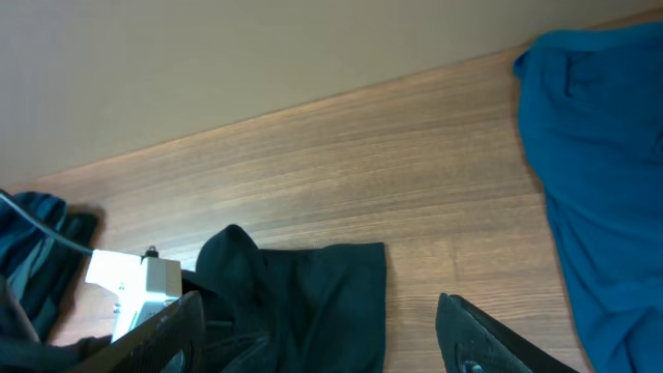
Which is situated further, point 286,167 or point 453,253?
point 286,167

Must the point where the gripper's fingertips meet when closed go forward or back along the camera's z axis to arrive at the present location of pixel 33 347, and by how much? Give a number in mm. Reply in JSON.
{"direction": "forward", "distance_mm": 118}

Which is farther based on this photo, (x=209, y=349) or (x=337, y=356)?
(x=337, y=356)

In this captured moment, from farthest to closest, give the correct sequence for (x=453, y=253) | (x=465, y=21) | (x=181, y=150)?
(x=181, y=150), (x=465, y=21), (x=453, y=253)

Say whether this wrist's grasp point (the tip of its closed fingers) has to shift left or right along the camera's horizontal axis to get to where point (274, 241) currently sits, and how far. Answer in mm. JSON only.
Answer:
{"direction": "left", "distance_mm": 79}

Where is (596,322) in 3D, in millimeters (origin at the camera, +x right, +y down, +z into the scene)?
(265, 135, 328)

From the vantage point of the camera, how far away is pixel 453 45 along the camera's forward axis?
511 mm

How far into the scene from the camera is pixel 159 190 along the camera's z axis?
0.616 meters

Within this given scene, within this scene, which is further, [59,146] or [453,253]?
[59,146]

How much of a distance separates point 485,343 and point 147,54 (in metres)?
0.559

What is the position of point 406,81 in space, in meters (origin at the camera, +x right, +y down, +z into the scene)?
(0.130, -0.173, 0.555)

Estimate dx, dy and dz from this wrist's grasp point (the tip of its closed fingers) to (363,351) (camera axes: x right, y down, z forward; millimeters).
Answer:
(39, 147, 272)

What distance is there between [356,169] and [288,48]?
0.677 feet

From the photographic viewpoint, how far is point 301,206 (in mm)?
504

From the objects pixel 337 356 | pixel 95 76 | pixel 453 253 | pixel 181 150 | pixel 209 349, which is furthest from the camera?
pixel 181 150

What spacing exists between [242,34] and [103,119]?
0.333 meters

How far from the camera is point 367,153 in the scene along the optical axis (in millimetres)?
512

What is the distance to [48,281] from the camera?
540 mm

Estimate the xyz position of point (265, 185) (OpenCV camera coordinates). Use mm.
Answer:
(-101, 0, 543)

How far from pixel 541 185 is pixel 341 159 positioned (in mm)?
271

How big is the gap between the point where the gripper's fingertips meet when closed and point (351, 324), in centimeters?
30.9

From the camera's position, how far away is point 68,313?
0.546 meters

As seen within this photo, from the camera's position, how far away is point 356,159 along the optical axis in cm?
51.4

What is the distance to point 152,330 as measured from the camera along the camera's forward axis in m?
0.068

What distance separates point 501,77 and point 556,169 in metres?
0.177

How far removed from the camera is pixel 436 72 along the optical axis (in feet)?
1.786

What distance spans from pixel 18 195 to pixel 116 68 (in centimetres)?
30.2
